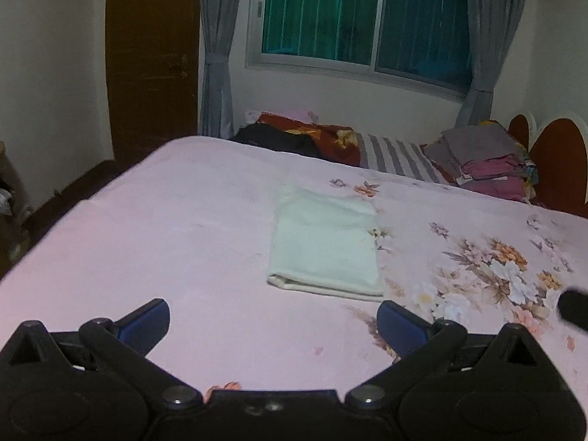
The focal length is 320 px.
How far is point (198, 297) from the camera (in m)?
0.430
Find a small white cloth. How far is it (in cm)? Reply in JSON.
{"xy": [325, 243], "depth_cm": 57.1}
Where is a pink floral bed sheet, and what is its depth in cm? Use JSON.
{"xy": [154, 215], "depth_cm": 56.5}
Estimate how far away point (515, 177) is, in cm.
141.6
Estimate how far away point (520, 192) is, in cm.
138.9
